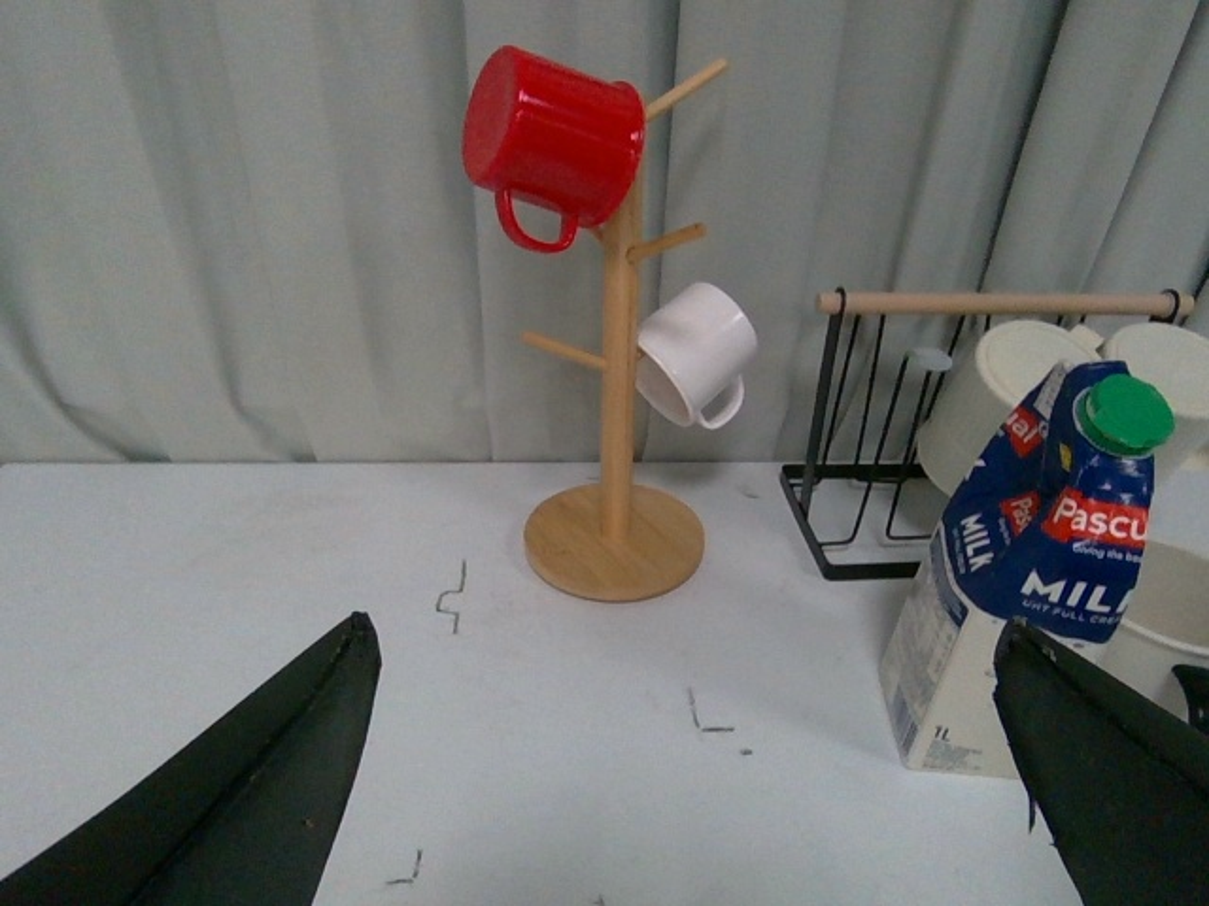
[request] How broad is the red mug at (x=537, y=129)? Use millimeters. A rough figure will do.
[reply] 88 mm.
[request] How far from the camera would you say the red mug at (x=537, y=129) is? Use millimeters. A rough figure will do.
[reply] 344 mm.
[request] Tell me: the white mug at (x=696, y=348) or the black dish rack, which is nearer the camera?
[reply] The white mug.
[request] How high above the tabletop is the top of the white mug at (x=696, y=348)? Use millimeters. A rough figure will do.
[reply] 172 mm.
